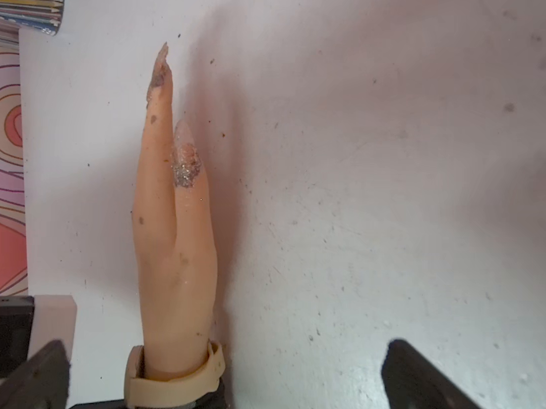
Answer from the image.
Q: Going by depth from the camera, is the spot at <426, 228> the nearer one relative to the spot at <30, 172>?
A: yes
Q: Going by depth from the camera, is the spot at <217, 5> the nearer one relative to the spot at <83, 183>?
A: yes
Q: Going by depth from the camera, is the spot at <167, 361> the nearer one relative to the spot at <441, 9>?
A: no
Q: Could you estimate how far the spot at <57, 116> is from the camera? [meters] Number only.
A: 0.462
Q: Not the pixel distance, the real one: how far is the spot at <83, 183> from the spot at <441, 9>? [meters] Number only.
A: 0.411
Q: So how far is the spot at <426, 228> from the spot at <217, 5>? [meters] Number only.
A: 0.191
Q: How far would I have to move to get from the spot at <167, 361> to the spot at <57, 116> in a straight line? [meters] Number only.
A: 0.422
